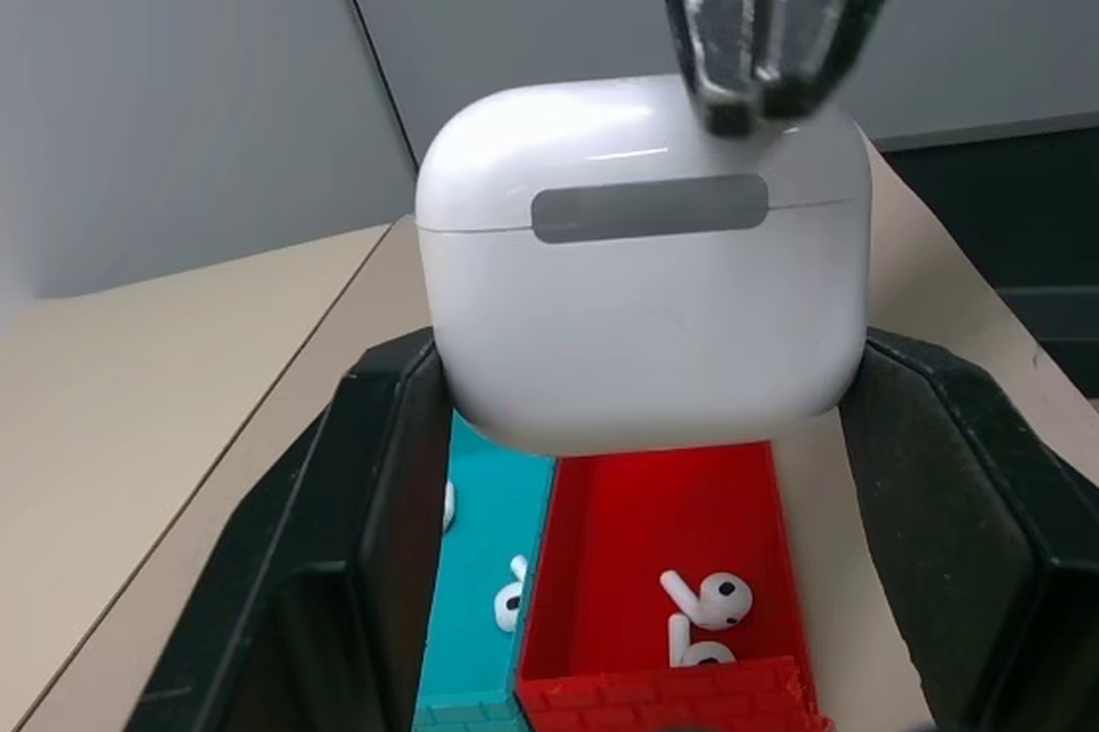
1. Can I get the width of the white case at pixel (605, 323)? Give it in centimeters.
Probably around 4.8 centimeters.
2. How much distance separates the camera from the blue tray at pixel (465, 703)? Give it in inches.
7.9 inches from the camera.
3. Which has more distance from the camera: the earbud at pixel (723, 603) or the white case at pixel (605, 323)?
The earbud is the more distant one.
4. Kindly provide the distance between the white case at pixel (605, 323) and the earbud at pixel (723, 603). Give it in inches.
I'd say 6.8 inches.
